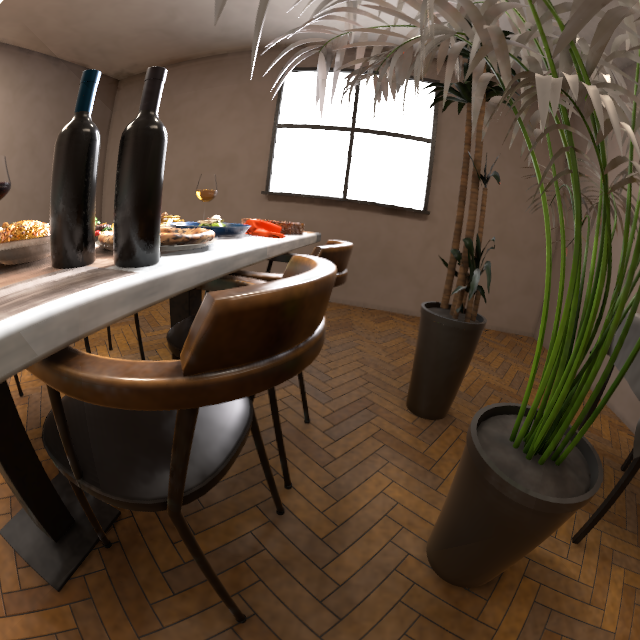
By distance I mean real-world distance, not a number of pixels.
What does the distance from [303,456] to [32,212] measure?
3639 mm

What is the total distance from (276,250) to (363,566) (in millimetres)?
923

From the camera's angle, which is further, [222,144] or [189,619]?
[222,144]

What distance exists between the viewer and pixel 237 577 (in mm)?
566

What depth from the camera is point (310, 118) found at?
8.279ft

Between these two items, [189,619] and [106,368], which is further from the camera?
[189,619]

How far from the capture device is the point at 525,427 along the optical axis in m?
0.514

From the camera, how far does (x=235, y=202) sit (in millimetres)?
2918

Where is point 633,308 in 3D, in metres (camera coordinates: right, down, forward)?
(0.557, -0.020, 0.341)

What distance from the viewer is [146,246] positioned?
0.370 metres

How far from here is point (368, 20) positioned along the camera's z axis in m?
1.694

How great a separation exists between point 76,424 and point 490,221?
319.2 cm

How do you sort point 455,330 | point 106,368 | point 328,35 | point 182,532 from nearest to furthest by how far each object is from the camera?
point 106,368 → point 182,532 → point 455,330 → point 328,35

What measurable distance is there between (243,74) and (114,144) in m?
1.937

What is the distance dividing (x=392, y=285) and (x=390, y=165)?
1.158 meters

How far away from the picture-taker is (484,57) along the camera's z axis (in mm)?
435

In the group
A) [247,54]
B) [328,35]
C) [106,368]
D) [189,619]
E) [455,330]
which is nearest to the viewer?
[106,368]

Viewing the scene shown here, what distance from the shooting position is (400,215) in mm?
2696

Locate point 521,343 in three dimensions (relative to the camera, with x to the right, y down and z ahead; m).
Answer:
(1.968, 0.230, 2.549)

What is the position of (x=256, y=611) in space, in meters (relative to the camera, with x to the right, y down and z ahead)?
(-0.150, 0.689, 0.482)

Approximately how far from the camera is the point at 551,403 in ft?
1.527

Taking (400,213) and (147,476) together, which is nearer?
(147,476)

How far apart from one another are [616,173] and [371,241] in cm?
238.3
